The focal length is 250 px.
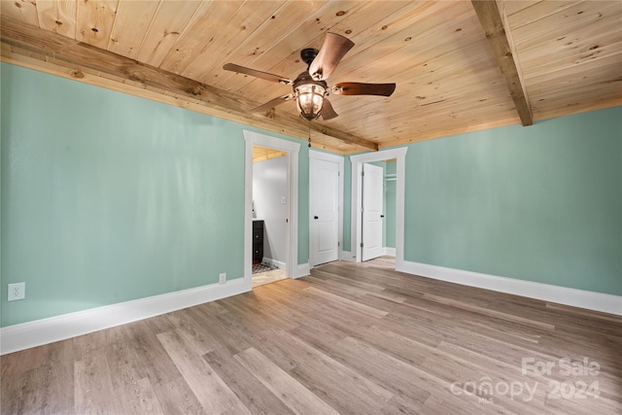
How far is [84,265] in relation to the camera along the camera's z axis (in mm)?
2273

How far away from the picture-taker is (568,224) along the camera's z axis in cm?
306

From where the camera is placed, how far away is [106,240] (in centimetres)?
239

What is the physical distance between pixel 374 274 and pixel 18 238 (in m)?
4.21

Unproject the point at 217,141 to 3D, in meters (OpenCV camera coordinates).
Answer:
(-1.17, -0.82, 3.12)

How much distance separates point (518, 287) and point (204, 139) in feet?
14.7

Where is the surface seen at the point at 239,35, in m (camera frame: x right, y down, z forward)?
(-0.52, -1.25, 1.82)

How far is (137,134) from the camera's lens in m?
2.55

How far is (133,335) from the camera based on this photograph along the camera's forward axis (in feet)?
7.32

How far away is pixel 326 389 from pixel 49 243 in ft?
8.30

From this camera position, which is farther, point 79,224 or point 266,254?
point 266,254

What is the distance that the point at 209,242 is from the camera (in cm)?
307

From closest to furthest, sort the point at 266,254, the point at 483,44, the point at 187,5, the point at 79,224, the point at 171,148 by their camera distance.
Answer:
the point at 187,5, the point at 483,44, the point at 79,224, the point at 171,148, the point at 266,254

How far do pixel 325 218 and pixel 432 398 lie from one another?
374 centimetres

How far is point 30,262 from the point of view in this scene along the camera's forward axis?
205 centimetres

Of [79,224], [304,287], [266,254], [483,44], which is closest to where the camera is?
[483,44]

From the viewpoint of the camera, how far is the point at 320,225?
5012 mm

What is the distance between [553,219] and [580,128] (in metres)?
1.11

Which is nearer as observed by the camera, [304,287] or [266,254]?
[304,287]

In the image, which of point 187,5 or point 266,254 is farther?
point 266,254

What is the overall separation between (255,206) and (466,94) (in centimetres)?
402

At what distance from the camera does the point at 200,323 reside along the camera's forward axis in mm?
2496

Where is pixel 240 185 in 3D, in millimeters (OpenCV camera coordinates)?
(-934, -296, 3322)
